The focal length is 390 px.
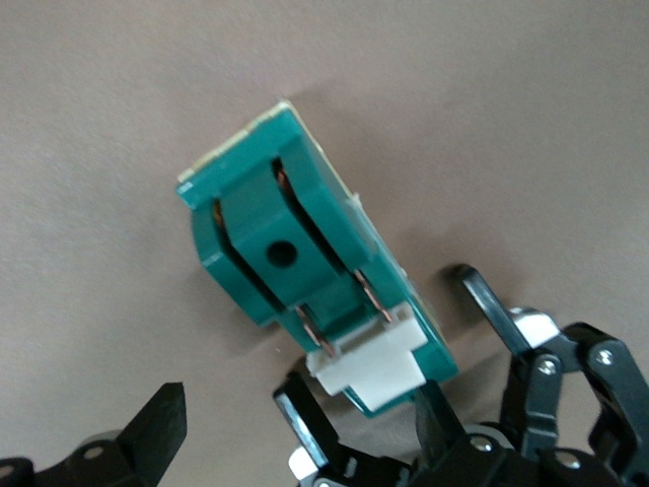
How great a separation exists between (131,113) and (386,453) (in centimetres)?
20.2

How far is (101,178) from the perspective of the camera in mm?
140

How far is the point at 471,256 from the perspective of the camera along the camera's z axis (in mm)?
165

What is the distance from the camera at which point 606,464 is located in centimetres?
14.2

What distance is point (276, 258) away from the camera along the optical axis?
0.107 metres

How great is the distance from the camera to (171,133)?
0.445 ft

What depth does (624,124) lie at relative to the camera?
146 millimetres

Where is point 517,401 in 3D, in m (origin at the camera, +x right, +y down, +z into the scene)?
(0.072, 0.059, 0.146)

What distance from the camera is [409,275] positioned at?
166mm

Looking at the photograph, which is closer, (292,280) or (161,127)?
(292,280)

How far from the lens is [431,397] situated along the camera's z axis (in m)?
0.134

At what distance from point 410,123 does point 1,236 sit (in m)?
0.157

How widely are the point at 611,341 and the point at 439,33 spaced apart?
12.2 centimetres

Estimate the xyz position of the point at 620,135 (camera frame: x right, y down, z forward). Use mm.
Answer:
(112, -42, 148)

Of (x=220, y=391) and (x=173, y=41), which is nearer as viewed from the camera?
(x=173, y=41)

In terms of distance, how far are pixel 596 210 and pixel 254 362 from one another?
0.526 feet

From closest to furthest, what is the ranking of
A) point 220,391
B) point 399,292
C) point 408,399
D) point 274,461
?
point 399,292 → point 408,399 → point 220,391 → point 274,461
